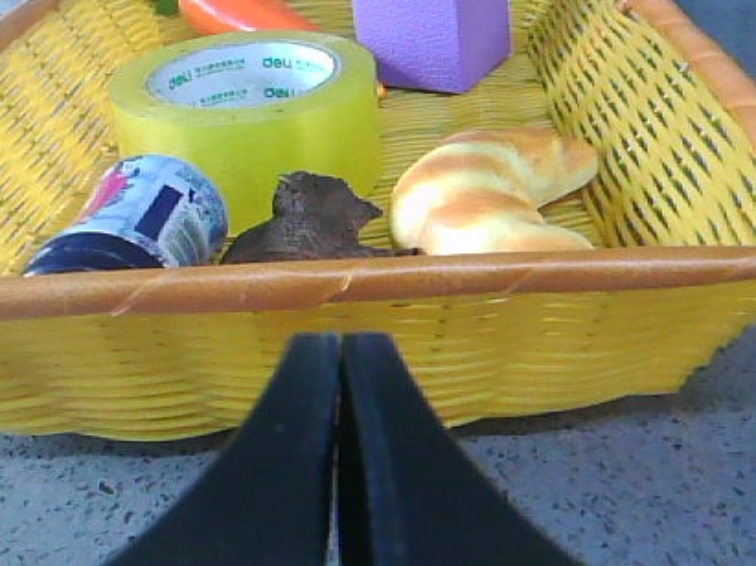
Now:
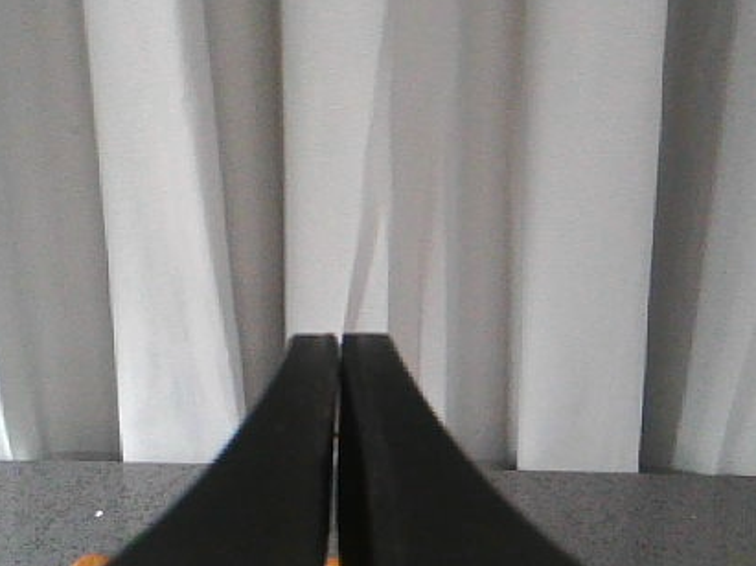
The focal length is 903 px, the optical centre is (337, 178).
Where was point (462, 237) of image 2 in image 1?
out of view
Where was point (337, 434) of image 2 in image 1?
on the gripper
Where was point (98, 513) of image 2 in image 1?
hidden
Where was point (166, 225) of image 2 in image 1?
out of view
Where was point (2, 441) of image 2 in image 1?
out of view
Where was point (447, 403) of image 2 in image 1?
out of view
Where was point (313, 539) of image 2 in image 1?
on the gripper
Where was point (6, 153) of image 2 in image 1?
out of view
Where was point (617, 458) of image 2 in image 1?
out of view
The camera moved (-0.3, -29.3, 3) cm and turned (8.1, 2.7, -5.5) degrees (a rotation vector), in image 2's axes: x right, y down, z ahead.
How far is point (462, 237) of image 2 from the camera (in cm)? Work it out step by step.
Match in image 1: out of view, so can't triangulate
Estimated depth ~ 67.1 cm
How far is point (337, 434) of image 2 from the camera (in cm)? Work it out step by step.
Match in image 1: it moves with the camera, so can't triangulate
Estimated depth ~ 9.5 cm
